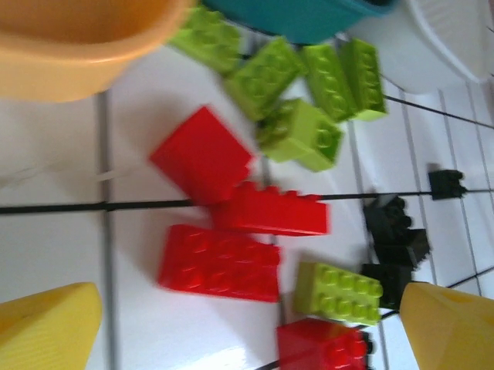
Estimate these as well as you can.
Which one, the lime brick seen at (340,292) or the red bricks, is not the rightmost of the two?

the red bricks

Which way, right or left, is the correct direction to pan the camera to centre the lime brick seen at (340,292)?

right

